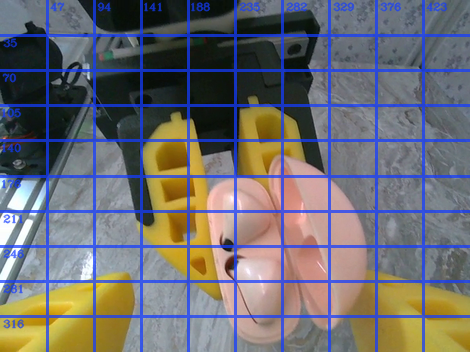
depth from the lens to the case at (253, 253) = 3 inches.
